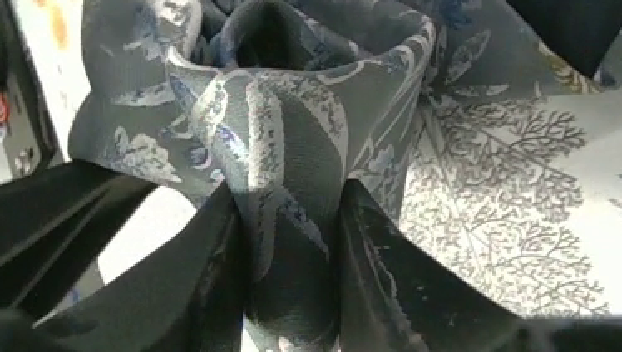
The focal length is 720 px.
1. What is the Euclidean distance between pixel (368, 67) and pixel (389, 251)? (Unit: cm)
Approximately 4.1 centimeters.
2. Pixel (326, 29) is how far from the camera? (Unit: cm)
I'd say 14.9 centimeters.
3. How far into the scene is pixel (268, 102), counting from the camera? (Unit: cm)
Maybe 11.3 centimeters.
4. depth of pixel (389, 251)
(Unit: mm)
About 100 millimeters.
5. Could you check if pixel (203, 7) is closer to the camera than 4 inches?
No.
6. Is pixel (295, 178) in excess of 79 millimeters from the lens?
Yes.
